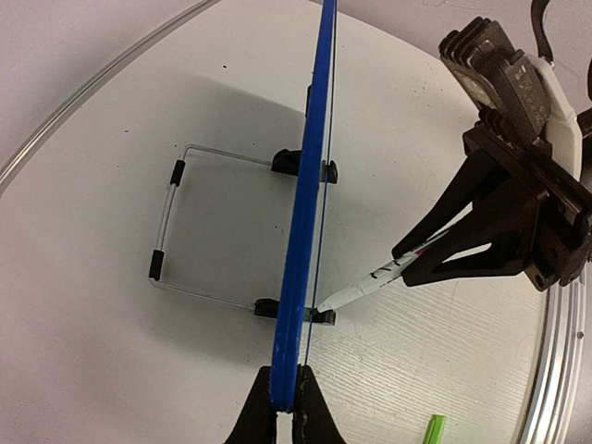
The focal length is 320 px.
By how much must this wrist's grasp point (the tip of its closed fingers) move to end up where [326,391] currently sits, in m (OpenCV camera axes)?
(0.035, 0.109, 0.163)

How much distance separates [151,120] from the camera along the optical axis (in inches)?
14.24

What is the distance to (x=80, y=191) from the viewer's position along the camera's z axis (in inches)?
12.05

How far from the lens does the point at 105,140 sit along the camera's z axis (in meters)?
0.341

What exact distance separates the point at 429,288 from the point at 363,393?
135mm

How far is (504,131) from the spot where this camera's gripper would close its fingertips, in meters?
0.129

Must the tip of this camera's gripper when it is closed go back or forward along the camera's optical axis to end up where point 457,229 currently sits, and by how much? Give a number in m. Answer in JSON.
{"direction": "forward", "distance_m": 0.056}

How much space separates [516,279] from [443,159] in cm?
19.7

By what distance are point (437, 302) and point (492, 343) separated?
3.78 inches

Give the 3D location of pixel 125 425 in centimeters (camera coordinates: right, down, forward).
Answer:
(-14.6, 18.8, 21.4)

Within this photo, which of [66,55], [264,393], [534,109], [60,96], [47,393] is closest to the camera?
[264,393]

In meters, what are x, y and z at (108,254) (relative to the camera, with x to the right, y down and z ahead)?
(-0.181, 0.039, 0.282)

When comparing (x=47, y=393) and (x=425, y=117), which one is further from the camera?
(x=425, y=117)

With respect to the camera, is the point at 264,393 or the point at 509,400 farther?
the point at 509,400

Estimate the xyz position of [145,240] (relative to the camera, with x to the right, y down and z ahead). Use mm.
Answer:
(-143, 25, 295)

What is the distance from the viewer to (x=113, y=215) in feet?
0.986

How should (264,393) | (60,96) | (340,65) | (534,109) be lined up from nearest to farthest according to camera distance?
(264,393)
(534,109)
(60,96)
(340,65)

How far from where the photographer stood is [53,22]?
281 millimetres

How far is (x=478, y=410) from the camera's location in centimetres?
25.9

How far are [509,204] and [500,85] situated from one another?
0.218 ft

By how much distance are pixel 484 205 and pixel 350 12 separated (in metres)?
0.608

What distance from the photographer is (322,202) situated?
343 mm

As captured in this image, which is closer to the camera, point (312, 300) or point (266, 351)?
point (266, 351)

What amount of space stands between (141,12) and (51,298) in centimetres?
46.4

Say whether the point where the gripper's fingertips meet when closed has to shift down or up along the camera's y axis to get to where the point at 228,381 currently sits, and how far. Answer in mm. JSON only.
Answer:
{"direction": "down", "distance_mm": 95}

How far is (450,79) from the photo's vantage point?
50.9cm

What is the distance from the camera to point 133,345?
249 millimetres
